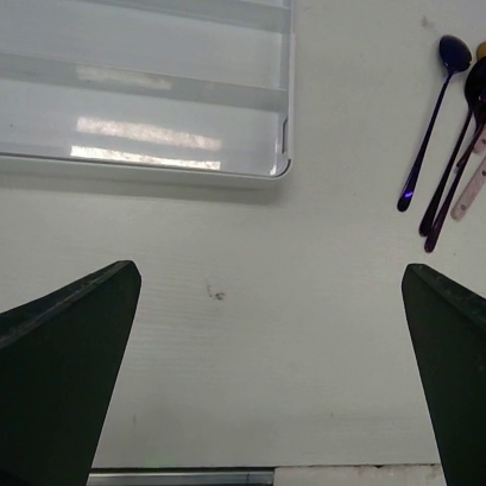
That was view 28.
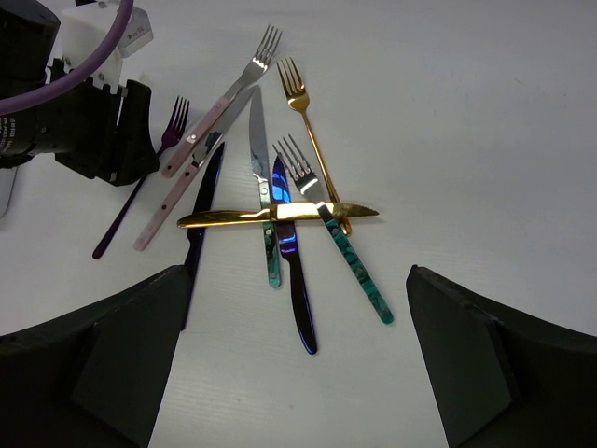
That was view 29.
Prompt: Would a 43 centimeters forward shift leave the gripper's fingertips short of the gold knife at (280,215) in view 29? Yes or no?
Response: No

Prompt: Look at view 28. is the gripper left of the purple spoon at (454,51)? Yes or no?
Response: Yes

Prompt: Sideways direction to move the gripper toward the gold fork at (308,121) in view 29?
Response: Right

